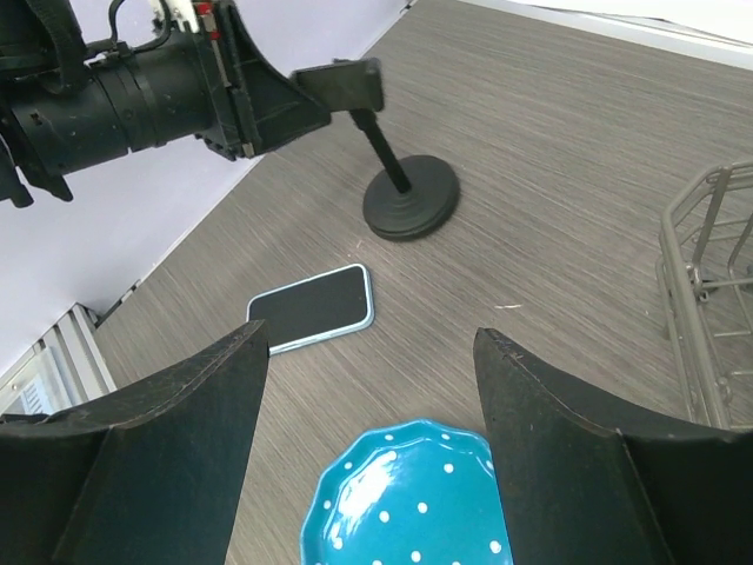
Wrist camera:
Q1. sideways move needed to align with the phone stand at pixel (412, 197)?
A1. Right by 38 millimeters

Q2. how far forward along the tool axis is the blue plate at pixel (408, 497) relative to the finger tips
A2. 24 millimeters

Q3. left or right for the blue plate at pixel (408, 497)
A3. Right

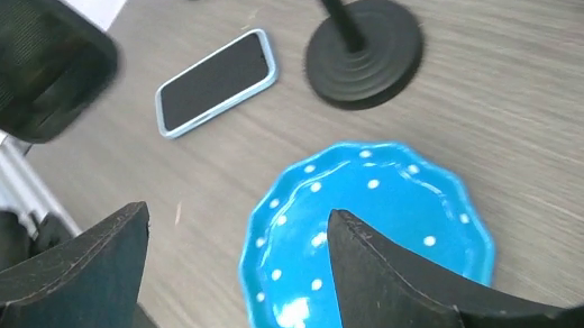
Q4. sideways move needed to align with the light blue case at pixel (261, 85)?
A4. Right by 19 millimeters

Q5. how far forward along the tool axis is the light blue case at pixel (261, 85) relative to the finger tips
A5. 276 millimeters

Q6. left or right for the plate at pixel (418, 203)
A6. Right

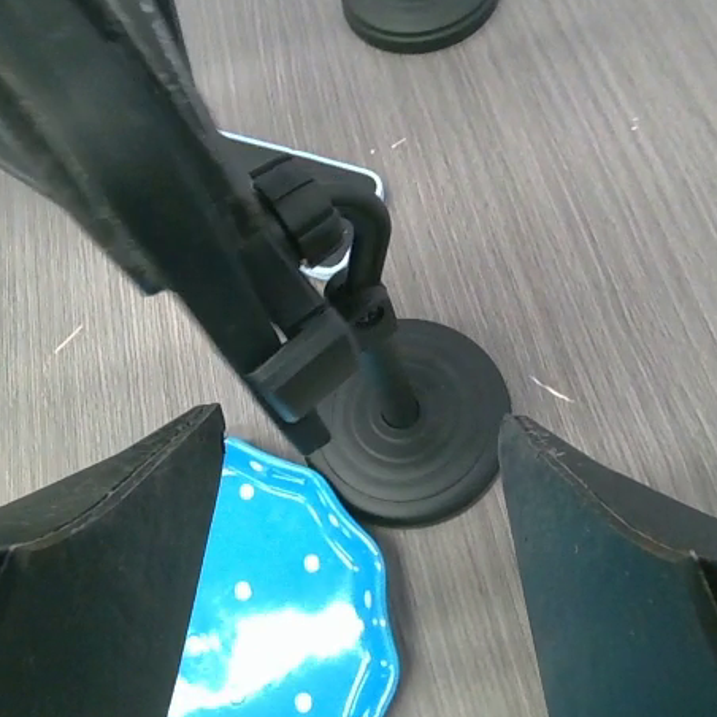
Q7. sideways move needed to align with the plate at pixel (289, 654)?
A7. Left by 36 millimeters

